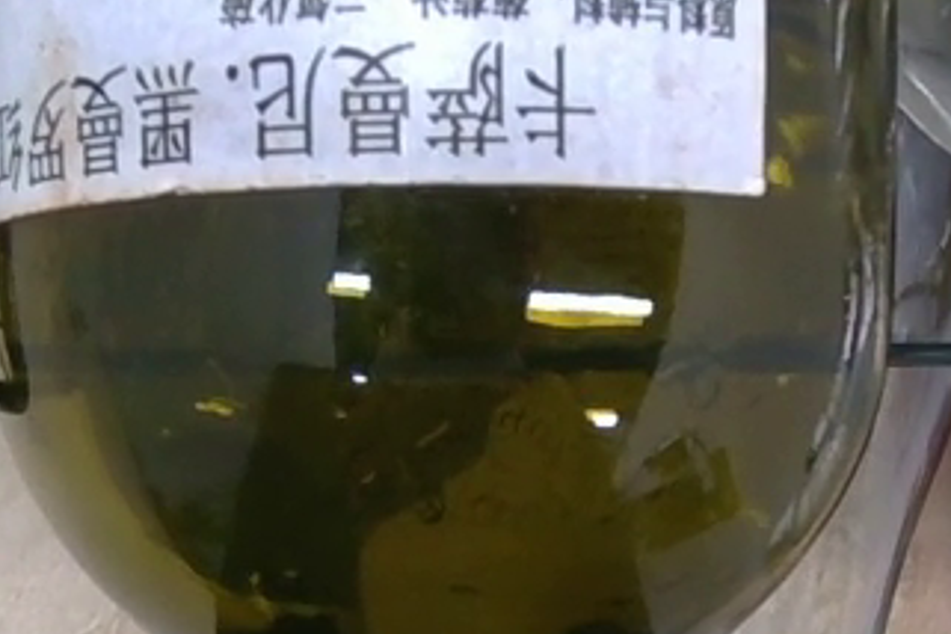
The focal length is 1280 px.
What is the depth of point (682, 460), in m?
0.097
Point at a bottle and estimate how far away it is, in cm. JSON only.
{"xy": [434, 188], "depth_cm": 8.3}
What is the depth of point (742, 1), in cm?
9.1
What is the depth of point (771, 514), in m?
0.105
